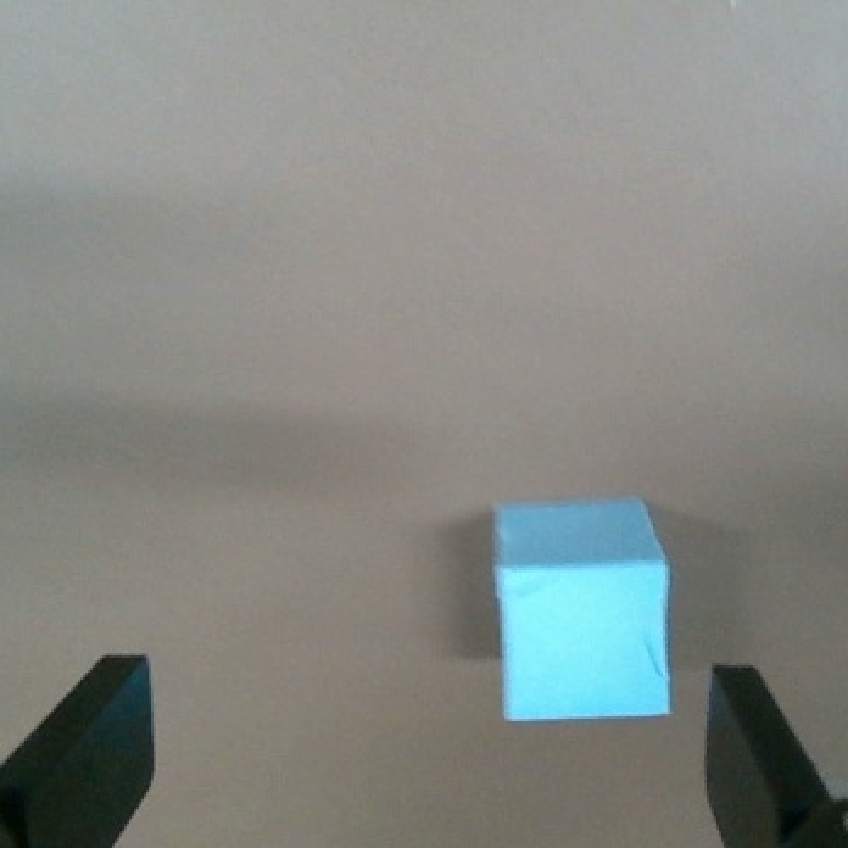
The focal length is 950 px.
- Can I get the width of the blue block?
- 5.5 centimeters
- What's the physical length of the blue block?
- 7.9 centimeters
